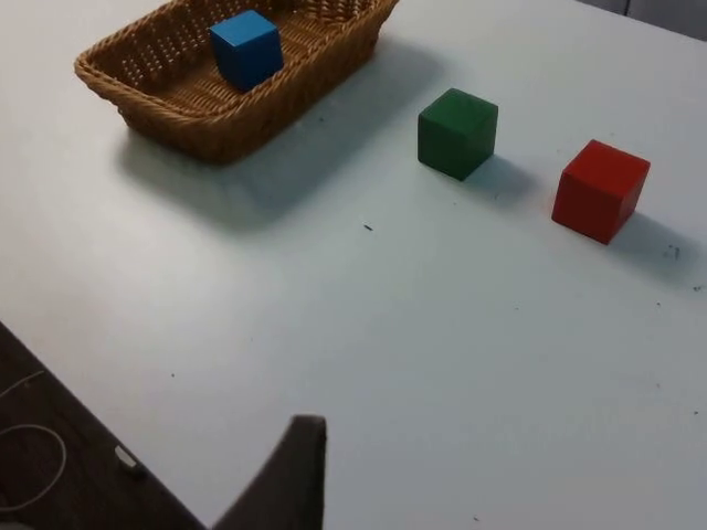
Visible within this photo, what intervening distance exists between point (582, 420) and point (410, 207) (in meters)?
0.231

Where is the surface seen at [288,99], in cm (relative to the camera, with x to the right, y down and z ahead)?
(-5.9, -17.2, 63.0)

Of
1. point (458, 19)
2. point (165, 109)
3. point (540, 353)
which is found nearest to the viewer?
point (540, 353)

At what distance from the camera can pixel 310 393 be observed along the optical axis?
46.5 cm

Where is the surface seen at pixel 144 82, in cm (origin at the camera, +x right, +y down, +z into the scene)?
(-21.1, -20.5, 68.9)

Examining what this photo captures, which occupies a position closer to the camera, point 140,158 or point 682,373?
point 682,373

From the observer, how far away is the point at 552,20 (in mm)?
765

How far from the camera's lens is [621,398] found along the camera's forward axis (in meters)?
0.450

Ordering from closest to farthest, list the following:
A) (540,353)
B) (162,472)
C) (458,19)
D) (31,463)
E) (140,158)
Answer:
(162,472) < (540,353) < (140,158) < (458,19) < (31,463)

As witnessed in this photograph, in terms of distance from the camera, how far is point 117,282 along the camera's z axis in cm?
54.2

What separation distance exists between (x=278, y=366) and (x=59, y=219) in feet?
0.855

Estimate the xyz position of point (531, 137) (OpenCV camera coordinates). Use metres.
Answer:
(0.167, -0.137, 0.632)

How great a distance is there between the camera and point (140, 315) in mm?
519

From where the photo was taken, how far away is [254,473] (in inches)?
16.93

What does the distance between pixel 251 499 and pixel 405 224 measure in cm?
49.0

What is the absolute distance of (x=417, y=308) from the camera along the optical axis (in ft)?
1.666

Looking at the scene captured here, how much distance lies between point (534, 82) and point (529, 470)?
1.397 feet

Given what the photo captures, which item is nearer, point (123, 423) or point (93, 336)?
point (123, 423)

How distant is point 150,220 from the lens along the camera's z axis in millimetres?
587

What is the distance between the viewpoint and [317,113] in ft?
2.217

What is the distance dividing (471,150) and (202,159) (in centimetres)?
24.8

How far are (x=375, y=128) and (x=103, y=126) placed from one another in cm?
27.3

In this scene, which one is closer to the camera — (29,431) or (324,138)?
(324,138)
